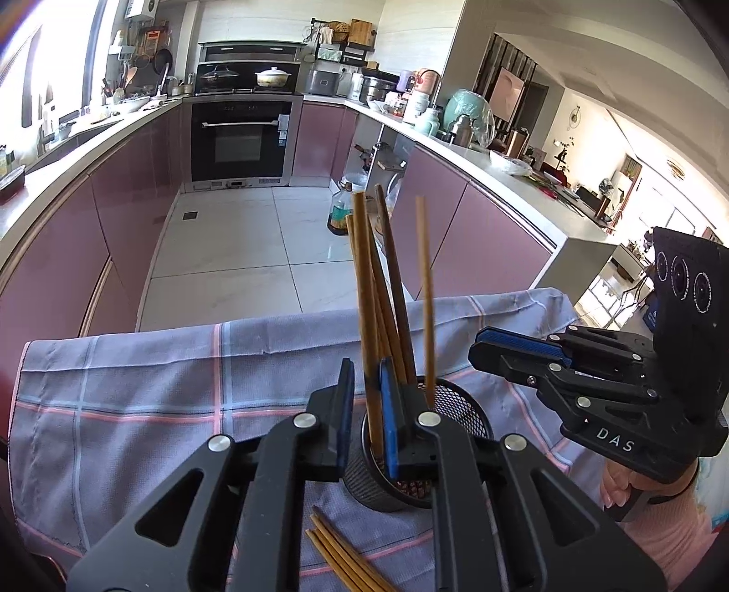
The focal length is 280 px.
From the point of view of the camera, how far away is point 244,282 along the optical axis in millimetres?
1337

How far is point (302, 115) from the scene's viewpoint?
5.876 feet

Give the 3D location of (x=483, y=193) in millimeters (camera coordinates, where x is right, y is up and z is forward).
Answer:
(394, 340, 849)

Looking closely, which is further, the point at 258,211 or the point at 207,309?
the point at 258,211

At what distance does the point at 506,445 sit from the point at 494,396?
10.49 inches

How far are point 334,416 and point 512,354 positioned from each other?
0.102 m

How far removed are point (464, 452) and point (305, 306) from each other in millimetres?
1300

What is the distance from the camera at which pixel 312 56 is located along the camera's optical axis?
1785 millimetres

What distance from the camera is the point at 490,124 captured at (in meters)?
1.336

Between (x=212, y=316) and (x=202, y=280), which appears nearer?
(x=212, y=316)

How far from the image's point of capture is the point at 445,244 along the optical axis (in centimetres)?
107.7

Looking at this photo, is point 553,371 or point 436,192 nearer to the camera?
point 553,371

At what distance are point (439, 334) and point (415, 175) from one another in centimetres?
105.8

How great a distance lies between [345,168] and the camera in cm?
202.8

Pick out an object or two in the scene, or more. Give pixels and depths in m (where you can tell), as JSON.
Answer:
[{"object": "tiled kitchen floor", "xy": [237, 255], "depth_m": 1.467}, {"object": "checked cloth", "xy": [137, 387], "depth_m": 0.189}, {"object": "black mesh utensil holder", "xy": [460, 408]}]

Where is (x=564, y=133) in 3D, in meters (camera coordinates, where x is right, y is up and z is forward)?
(3.387, 2.754, 3.295)

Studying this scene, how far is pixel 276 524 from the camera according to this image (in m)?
0.042

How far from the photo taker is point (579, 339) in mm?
145
